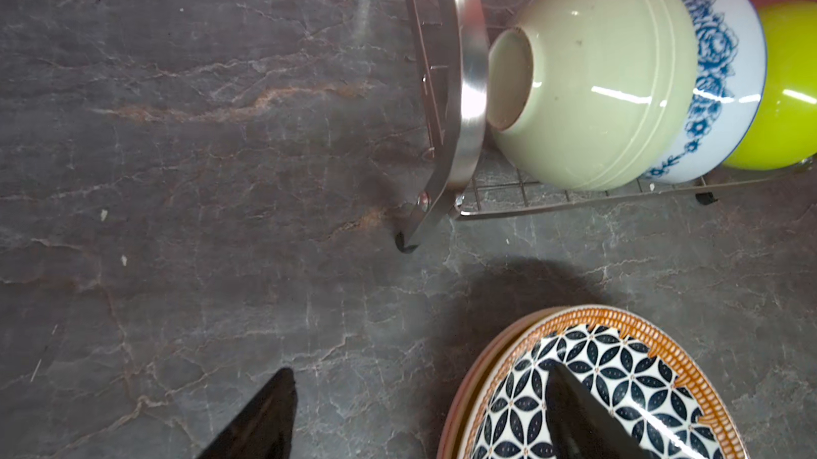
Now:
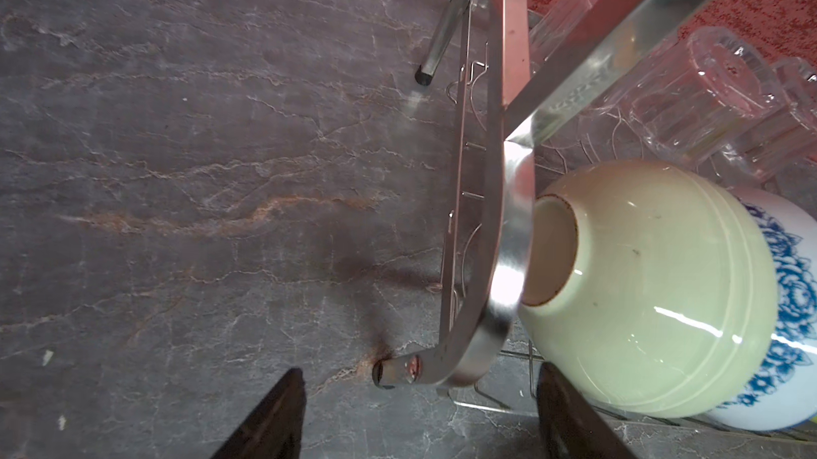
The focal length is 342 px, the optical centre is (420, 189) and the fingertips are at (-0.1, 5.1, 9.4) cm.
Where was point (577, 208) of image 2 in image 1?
[529, 30]
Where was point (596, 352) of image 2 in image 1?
[562, 139]
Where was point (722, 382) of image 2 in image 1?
[658, 136]
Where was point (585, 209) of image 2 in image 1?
[536, 30]
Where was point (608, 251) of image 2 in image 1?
[558, 54]
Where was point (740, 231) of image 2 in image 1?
[662, 2]
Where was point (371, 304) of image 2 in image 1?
[368, 173]
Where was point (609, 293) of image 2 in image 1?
[564, 85]
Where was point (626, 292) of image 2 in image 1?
[577, 80]
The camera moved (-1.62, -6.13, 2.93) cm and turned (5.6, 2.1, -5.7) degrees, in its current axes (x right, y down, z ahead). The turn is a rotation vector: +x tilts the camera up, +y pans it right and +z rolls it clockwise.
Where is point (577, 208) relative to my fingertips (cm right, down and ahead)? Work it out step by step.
Match in image 1: (529, 30)
Lens distortion: small, but non-square pixels can throw off triangulation
Depth by eye ≈ 14.9 cm
Right of the camera = (x - centre x) · depth / focal length = (577 - 420) · 14.9 / 342 = 6.8 cm
Down from the camera = (y - centre y) · depth / focal length = (208 - 189) · 14.9 / 342 = 0.8 cm
Offset = (right, down, depth) - fingertips = (6.8, 0.8, 14.9) - (-0.1, 5.1, 9.4) = (6.9, -4.3, 5.5) cm
Between the fingers? no
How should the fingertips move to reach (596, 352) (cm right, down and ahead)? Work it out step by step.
Match in image 1: (562, 139)
Lens distortion: small
Without the rotation = (562, 139) rotated by (-5.6, -2.1, 5.7) degrees = (549, 187)
Parallax in y = 187 - 352 = -165 px
Pixels from centre = 187 - 189 = -2 px
Depth = (focal length · move down - pixels from centre · move ahead) / parallax = (342 · (-6.13) - (-2) · 2.93) / (-165) = (-2096.46 - (-5.86)) / (-165) = -2090.6 / (-165) = 12.7 cm
Right of the camera ≈ 6.6 cm
Down from the camera ≈ 5.7 cm
Offset = (right, down, depth) - fingertips = (6.6, 5.7, 12.7) - (-0.1, 5.1, 9.4) = (6.7, 0.6, 3.3) cm
Between the fingers? no
